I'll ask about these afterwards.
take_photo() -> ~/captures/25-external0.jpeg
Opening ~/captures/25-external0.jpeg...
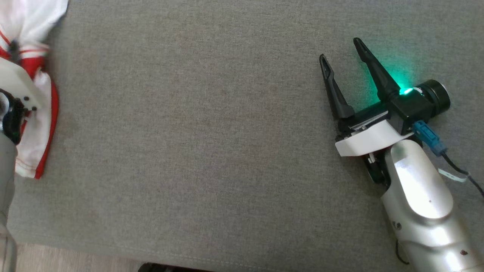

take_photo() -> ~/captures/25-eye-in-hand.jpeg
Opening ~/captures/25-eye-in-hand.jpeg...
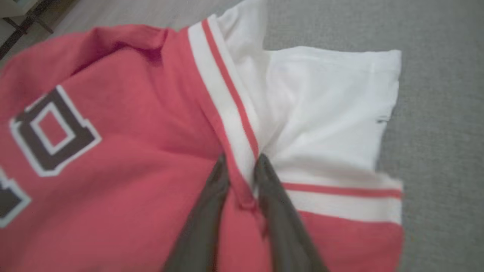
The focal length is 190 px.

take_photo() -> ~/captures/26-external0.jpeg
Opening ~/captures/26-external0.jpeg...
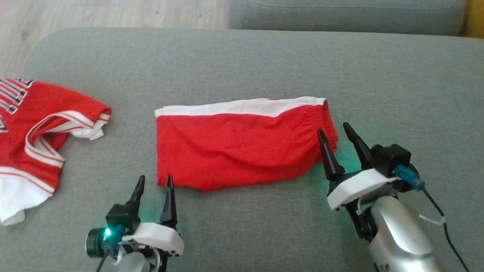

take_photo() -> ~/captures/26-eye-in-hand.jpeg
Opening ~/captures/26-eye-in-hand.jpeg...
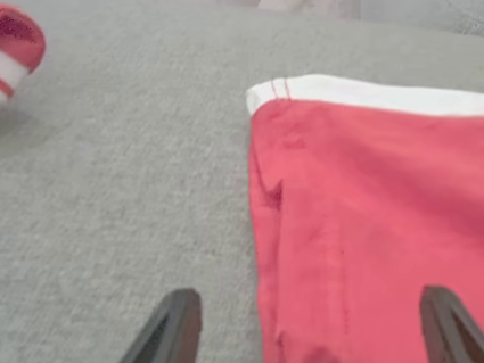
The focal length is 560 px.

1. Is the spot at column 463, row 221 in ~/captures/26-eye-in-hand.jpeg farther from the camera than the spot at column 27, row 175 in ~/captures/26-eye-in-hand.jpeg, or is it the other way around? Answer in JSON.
{"result": "spot at column 27, row 175 in ~/captures/26-eye-in-hand.jpeg"}
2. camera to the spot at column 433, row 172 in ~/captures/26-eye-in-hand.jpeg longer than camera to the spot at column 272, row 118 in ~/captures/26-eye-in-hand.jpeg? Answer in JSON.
{"result": false}
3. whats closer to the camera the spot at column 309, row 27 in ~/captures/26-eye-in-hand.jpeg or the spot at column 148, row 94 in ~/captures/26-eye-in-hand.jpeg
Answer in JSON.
{"result": "spot at column 148, row 94 in ~/captures/26-eye-in-hand.jpeg"}
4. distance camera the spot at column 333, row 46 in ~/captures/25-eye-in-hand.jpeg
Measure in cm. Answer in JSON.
{"result_cm": 14.3}
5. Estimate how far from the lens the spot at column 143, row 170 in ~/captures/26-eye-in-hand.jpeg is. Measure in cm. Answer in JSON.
{"result_cm": 20.3}
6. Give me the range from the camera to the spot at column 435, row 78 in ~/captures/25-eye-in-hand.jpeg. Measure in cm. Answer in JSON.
{"result_cm": 11.7}
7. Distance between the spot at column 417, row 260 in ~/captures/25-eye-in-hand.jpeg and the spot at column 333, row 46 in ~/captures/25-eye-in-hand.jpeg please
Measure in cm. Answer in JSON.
{"result_cm": 14.6}
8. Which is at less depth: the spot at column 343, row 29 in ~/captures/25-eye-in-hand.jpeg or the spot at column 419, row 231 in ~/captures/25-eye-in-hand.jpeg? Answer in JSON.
{"result": "spot at column 419, row 231 in ~/captures/25-eye-in-hand.jpeg"}
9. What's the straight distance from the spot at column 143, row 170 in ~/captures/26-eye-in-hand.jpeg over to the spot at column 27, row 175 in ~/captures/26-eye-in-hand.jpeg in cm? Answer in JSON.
{"result_cm": 3.8}
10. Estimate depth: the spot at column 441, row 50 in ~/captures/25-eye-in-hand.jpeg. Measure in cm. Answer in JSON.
{"result_cm": 12.4}
